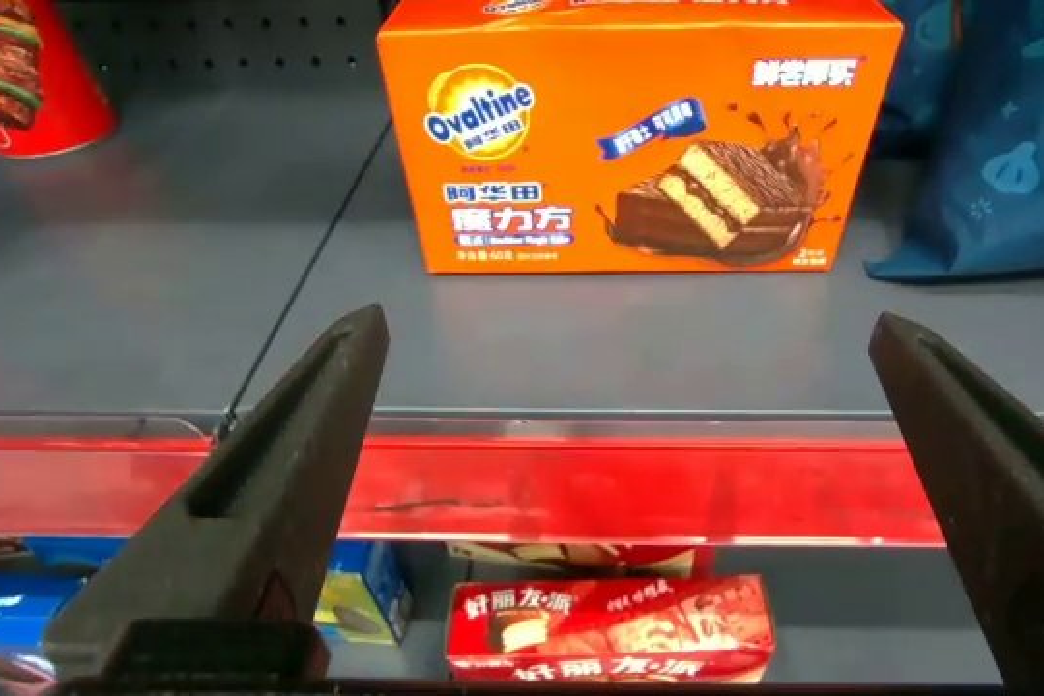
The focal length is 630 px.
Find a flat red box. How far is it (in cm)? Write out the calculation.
Position in the image: (613, 629)
Edges: (447, 628), (774, 628)
Size in the image = 774 - 447 = 327 px
Physical size ~ 24.7 cm
Distance from the camera = focal length * physical size / size in the image = 630 * 24.7 / 327 = 47.6 cm
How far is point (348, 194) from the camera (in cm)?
33.3
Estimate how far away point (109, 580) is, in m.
0.066
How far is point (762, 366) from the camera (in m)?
0.236
